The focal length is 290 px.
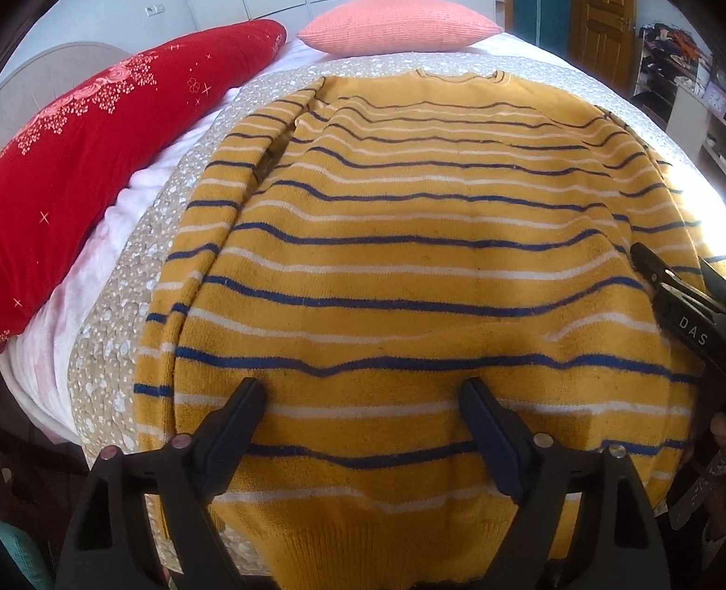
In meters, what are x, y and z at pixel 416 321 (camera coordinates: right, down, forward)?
(0.025, 0.012, 0.134)

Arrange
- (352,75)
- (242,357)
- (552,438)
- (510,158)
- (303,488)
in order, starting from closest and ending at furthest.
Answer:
(552,438) → (303,488) → (242,357) → (510,158) → (352,75)

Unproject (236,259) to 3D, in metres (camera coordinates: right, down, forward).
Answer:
(-0.071, -0.020, 0.149)

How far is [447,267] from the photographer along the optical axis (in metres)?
0.15

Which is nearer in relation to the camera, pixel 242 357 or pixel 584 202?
pixel 242 357

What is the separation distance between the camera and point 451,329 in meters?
0.12

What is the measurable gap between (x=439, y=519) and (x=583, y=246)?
0.16m

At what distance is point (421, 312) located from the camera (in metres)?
0.14

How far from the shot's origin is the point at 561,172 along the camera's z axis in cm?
17.6

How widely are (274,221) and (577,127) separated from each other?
35.3 cm

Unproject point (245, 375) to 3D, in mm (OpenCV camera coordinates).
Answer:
(-53, 36, 119)

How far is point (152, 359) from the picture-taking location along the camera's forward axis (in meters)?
0.12

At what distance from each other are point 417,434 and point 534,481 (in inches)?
2.13

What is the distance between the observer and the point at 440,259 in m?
0.15

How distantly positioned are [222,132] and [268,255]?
309 mm

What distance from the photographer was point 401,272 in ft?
0.49

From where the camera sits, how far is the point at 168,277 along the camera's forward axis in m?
0.14

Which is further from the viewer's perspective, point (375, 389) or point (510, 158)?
point (510, 158)

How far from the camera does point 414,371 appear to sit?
112 millimetres

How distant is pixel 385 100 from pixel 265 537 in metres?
0.39

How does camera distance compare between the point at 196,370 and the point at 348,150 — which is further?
the point at 348,150

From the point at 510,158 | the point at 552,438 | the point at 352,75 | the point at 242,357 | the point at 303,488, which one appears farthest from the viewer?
the point at 352,75
